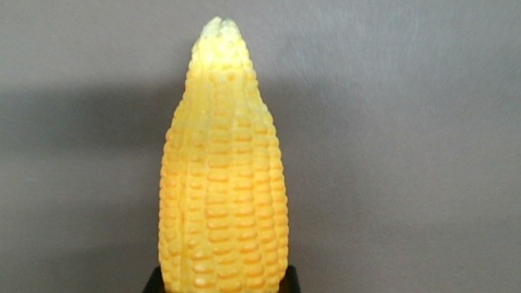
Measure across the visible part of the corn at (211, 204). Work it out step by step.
Real size ≈ 4.1 cm
Edges: (160, 204), (286, 206)
Apparent size = √((286 - 160)² + (206 - 204)²) = 126 px
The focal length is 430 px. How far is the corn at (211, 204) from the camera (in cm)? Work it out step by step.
Distance from the camera = focal length × real size / apparent size = 430 × 4.1 / 126 = 14.0 cm
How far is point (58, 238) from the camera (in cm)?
18.1
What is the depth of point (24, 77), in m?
0.171
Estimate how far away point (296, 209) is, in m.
0.180
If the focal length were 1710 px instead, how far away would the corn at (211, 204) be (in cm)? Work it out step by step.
Distance from the camera = focal length × real size / apparent size = 1710 × 4.1 / 126 = 55.6 cm
